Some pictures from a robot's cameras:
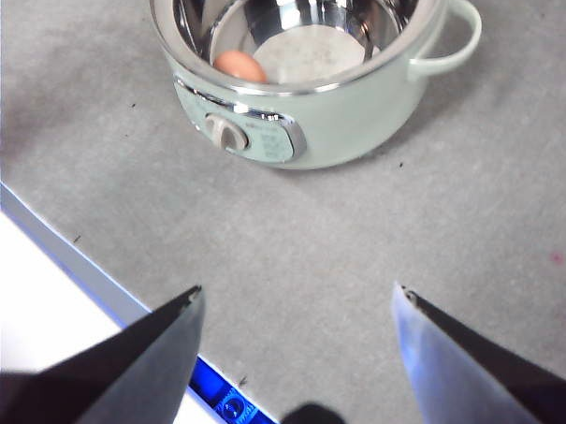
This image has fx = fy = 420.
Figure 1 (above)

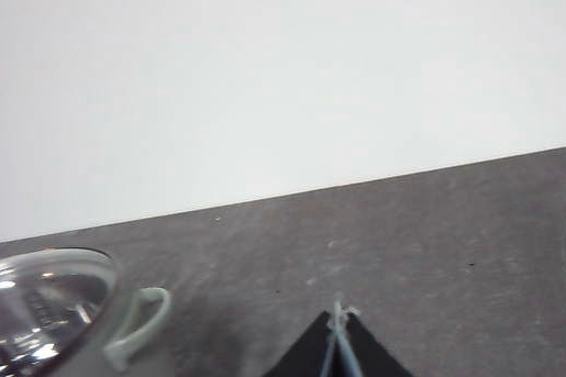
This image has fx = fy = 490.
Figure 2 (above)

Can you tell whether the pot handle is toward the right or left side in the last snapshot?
Left
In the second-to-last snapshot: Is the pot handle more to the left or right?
Right
